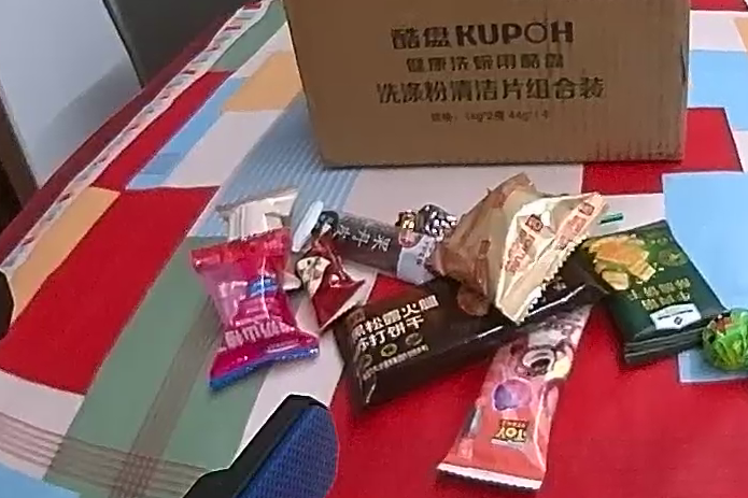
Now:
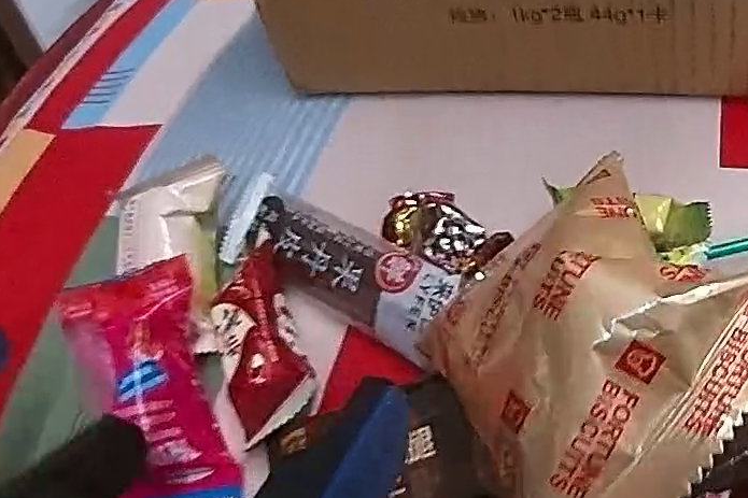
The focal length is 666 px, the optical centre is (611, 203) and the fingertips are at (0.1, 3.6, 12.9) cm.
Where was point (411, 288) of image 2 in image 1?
[419, 244]
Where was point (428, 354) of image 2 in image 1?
[432, 266]
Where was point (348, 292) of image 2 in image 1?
[381, 251]
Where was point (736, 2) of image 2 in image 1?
[585, 106]
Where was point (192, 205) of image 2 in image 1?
[279, 211]
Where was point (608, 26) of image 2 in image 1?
[518, 122]
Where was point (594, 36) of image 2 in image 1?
[510, 127]
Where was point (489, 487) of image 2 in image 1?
[467, 314]
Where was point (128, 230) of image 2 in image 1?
[238, 223]
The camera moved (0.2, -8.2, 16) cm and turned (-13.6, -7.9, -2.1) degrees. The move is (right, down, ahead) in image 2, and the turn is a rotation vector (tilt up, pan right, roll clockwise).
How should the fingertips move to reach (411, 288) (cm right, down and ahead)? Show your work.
Same point in image 1: (419, 244)
Lens distortion: small
Without the rotation = (419, 244) rotated by (13.6, 7.9, 2.1) degrees = (515, 80)
Parallax in y = 80 − 288 = -208 px
Pixels from centre = 80 − 203 = -123 px
Depth = (focal length × move down − pixels from centre × move ahead) / parallax = (666 × (-8.2) − (-123) × 16) / (-208) = (-5461.2 − (-1968)) / (-208) = -3493.2 / (-208) = 16.8 cm
Right of the camera ≈ -5.3 cm
Down from the camera ≈ 2.2 cm
Offset = (right, down, depth) − fingertips = (-5.3, 2.2, 16.8) − (0.1, 3.6, 12.9) = (-5.4, -1.4, 3.9) cm
Between the fingers? no
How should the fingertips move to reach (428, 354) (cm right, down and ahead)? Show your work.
Same point in image 1: (432, 266)
Lens distortion: small
Without the rotation = (432, 266) rotated by (13.6, 7.9, 2.1) degrees = (528, 102)
Parallax in y = 102 − 354 = -252 px
Pixels from centre = 102 − 203 = -101 px
Depth = (focal length × move down − pixels from centre × move ahead) / parallax = (666 × (-8.2) − (-101) × 16) / (-252) = (-5461.2 − (-1616)) / (-252) = -3845.2 / (-252) = 15.3 cm
Right of the camera ≈ -4.4 cm
Down from the camera ≈ 3.6 cm
Offset = (right, down, depth) − fingertips = (-4.4, 3.6, 15.3) − (0.1, 3.6, 12.9) = (-4.5, 0.0, 2.4) cm
Between the fingers? no
